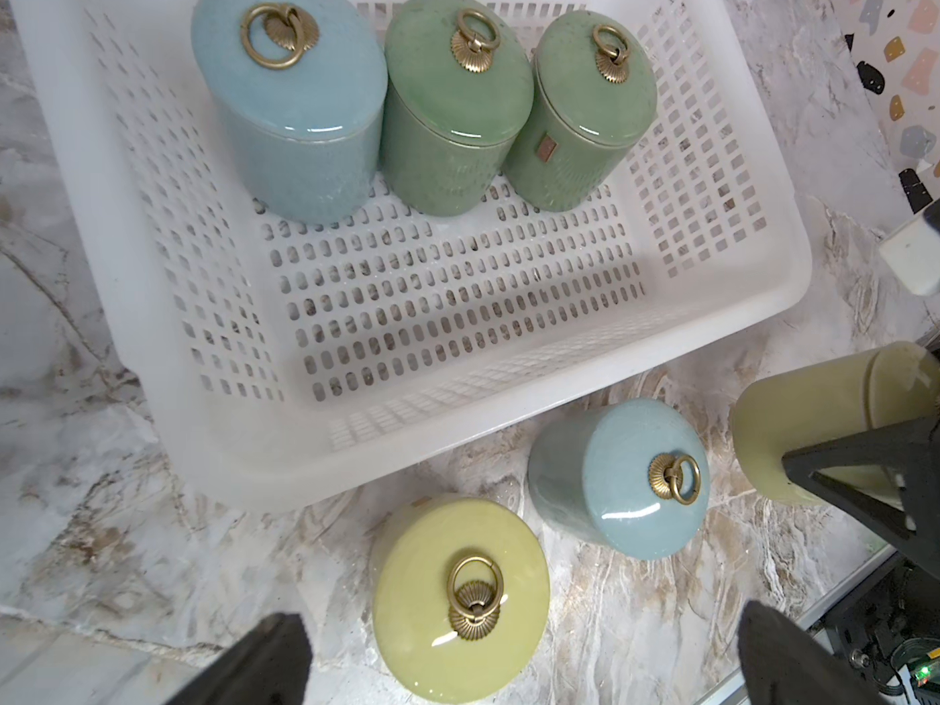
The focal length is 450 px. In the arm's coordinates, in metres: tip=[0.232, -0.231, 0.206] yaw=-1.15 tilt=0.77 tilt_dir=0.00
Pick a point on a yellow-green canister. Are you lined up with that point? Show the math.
Yellow-green canister: at (457, 600)
Where the gripper would land, going straight down: (434, 558)
Error right in the image ≈ 0.010 m
Error up in the image ≈ -0.015 m
Image right, in the arm's axes = (cos(yaw), sin(yaw)) = (cos(-1.15), sin(-1.15)) = (0.408, -0.913)
Image up, in the arm's axes = (-sin(yaw), cos(yaw)) = (0.913, 0.408)
Move = error right · image right + error up · image up = 0.010 · (0.408, -0.913) + (-0.015) · (0.913, 0.408) = (-0.010, -0.015) m
Goal = tip + move = (0.232, -0.231) + (-0.010, -0.015) = (0.222, -0.246) m
Distance to move = √((-0.010)² + (-0.015)²) = 0.018 m
Lined up (within 0.02 m)? 0.018 < 0.02, so yes
